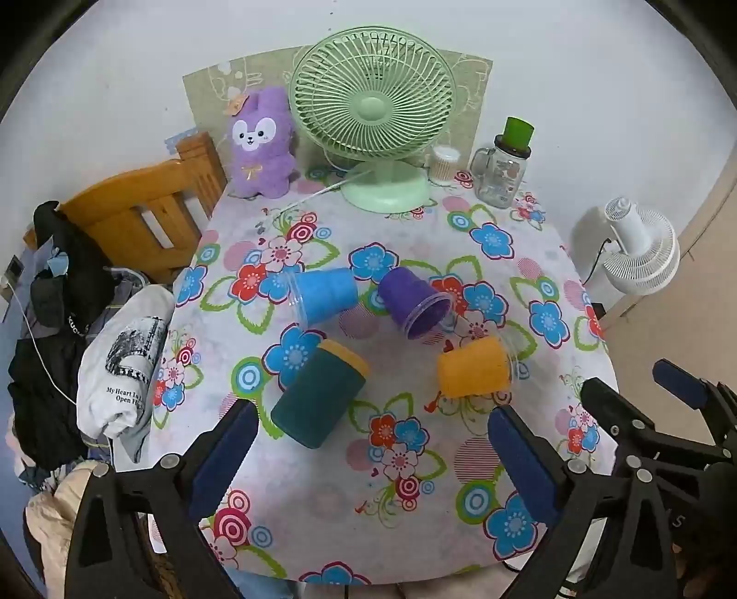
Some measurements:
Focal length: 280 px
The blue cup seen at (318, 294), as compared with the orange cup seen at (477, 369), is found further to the left in the image.
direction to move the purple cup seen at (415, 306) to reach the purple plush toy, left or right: left
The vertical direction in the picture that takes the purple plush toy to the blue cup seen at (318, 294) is down.
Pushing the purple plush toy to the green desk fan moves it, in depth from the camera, closer
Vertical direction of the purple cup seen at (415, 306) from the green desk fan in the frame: down
